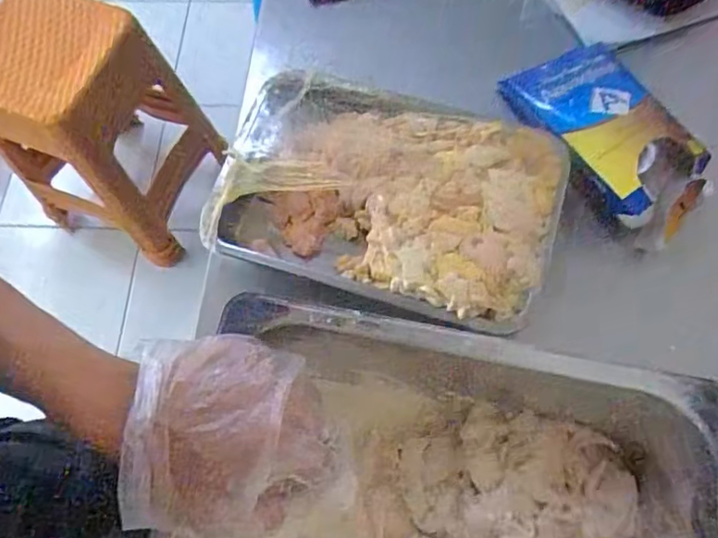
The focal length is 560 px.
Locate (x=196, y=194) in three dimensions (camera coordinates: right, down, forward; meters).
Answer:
(-0.381, -0.175, 1.323)

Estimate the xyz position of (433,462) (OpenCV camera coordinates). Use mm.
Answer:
(58, 152, 442)

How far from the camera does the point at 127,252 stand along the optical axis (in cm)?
141.8

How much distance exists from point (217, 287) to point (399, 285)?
168 millimetres

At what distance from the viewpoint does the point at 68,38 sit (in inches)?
40.48

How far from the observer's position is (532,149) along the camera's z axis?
20.80 inches

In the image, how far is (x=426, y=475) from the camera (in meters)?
0.442

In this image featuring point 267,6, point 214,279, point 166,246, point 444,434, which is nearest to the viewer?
point 444,434

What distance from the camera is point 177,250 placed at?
56.03 inches

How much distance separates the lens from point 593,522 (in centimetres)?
40.2

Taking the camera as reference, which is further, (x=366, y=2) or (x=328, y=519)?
(x=366, y=2)

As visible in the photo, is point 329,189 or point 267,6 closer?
point 329,189

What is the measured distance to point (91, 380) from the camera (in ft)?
1.013

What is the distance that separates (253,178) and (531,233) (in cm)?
25.9

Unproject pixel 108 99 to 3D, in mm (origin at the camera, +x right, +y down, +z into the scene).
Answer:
(-623, -422, 1403)

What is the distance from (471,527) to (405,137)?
0.343 m

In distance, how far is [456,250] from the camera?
487 mm

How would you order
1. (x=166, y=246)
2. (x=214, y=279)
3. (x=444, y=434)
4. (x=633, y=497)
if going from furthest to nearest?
(x=166, y=246)
(x=214, y=279)
(x=444, y=434)
(x=633, y=497)

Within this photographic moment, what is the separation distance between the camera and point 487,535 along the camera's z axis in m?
0.425

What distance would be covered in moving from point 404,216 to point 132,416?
0.950 feet

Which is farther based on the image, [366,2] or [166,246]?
[166,246]

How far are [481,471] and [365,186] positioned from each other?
0.884 feet

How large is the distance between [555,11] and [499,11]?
0.099m
